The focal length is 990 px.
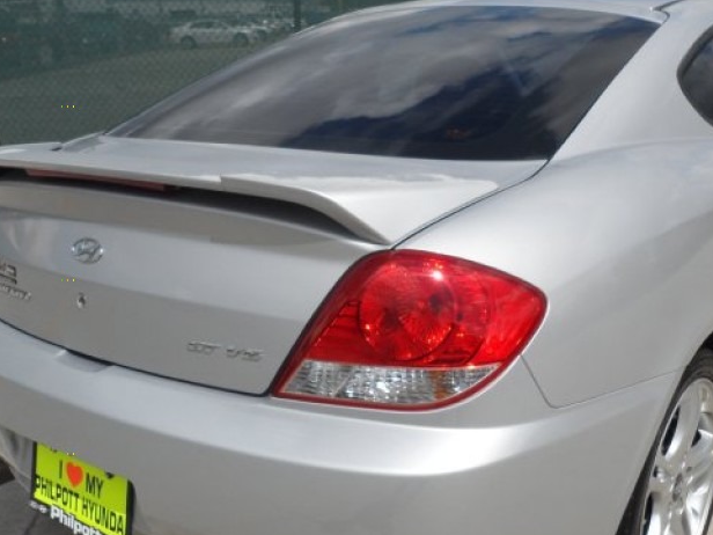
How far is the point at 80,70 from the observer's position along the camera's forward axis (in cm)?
960

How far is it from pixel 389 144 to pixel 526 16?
0.82m

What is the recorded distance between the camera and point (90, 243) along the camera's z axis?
2.13 meters

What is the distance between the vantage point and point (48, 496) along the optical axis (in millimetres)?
2274

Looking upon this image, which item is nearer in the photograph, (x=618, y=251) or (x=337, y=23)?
(x=618, y=251)

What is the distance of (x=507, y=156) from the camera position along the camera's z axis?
216 centimetres

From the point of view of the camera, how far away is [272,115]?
261 centimetres

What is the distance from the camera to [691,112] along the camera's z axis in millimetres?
2567

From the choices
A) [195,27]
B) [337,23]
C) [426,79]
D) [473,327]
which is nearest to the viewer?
[473,327]

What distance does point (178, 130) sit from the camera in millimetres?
2692

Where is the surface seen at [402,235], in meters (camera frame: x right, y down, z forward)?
(0.08, -0.06, 1.79)

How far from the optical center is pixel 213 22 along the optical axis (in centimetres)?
958

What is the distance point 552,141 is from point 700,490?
1.05 m

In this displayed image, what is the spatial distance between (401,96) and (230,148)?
0.46 meters

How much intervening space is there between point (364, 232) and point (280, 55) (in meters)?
1.48

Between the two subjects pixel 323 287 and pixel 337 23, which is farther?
pixel 337 23

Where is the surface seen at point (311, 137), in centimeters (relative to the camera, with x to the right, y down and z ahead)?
(-10, -31, 240)

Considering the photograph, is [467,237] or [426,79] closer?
[467,237]

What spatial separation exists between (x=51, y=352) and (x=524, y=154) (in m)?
1.12

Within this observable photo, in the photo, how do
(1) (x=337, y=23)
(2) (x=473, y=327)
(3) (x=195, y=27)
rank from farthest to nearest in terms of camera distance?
(3) (x=195, y=27) > (1) (x=337, y=23) > (2) (x=473, y=327)

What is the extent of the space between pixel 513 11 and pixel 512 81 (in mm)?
540

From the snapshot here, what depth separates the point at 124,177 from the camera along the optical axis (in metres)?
2.05

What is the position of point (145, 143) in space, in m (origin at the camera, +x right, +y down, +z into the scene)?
(-0.53, -0.31, 2.55)
